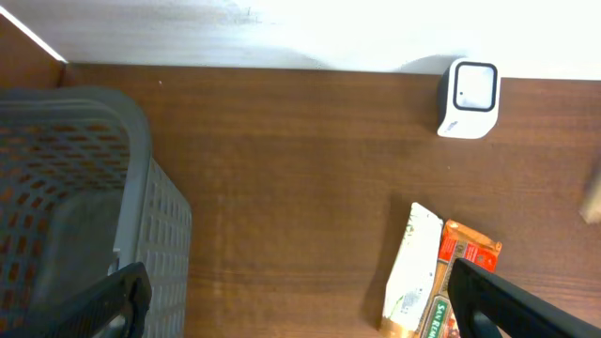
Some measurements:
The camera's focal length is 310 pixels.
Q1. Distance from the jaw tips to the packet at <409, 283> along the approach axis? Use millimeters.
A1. 274mm

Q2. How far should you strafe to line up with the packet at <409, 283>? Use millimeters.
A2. right 167mm

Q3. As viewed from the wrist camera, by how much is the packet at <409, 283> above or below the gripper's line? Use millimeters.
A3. down 290mm

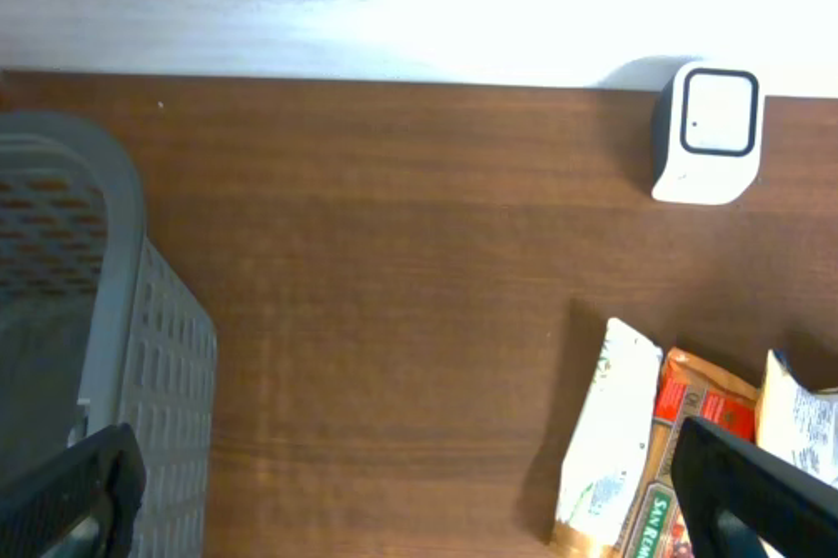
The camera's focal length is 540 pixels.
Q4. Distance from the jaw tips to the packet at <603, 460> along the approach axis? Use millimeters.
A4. 274mm

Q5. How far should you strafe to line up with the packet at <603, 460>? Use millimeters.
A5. right 167mm

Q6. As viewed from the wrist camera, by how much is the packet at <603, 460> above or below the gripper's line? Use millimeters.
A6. down 290mm

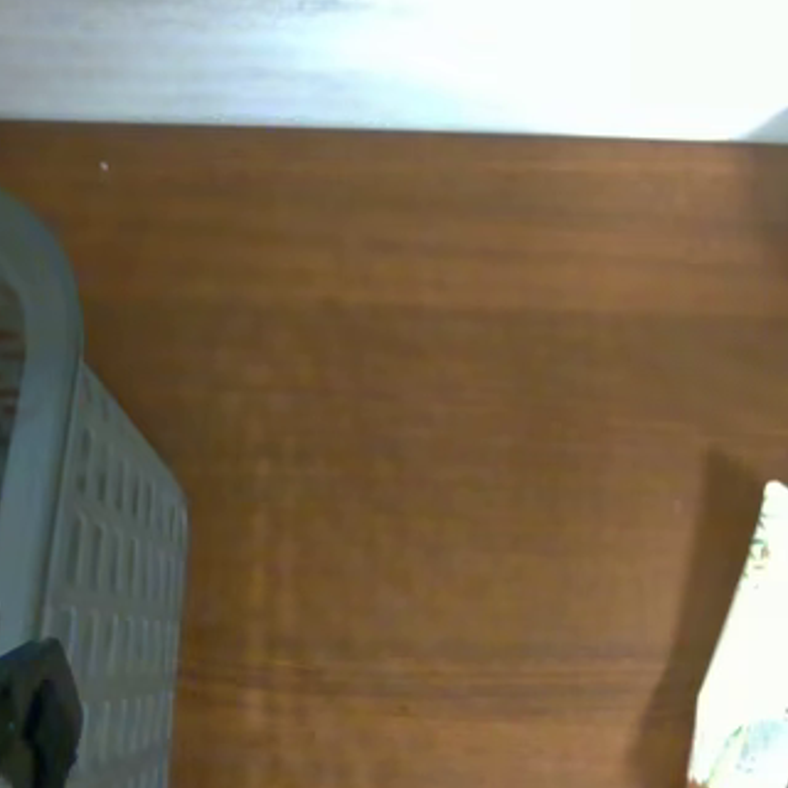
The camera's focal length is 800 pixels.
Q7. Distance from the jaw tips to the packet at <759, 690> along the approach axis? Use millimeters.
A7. 275mm

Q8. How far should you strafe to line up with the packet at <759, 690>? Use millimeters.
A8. right 166mm

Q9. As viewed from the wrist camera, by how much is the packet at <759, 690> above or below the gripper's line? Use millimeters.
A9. down 289mm

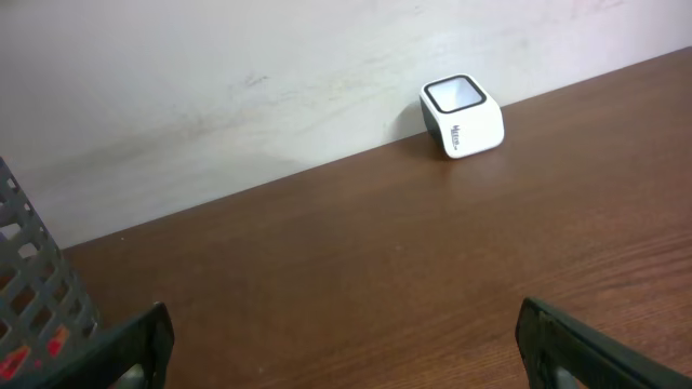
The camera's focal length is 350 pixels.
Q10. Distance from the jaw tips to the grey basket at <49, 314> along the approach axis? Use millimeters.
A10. 145mm

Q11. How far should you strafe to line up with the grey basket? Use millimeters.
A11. left 248mm

